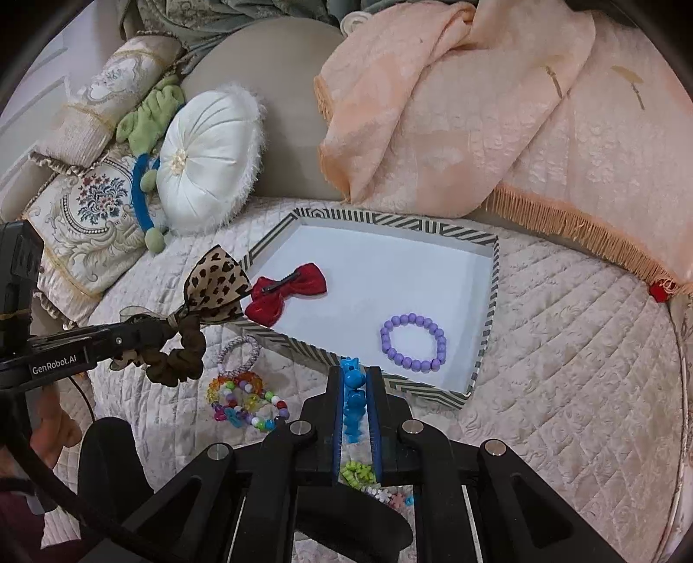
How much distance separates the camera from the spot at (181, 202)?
Around 49.5 cm
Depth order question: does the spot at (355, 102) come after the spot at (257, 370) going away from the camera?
Yes
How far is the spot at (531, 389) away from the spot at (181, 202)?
Around 71.0 cm
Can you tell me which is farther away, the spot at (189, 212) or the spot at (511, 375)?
The spot at (189, 212)
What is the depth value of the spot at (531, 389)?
Around 20.5 cm
